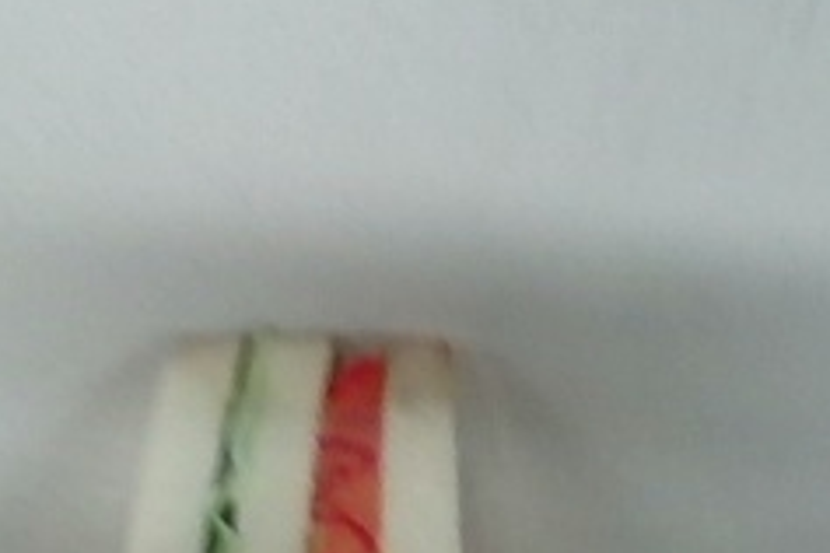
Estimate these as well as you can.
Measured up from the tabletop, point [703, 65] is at 0 cm.
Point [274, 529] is 5 cm above the tabletop.
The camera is 23 cm above the tabletop.
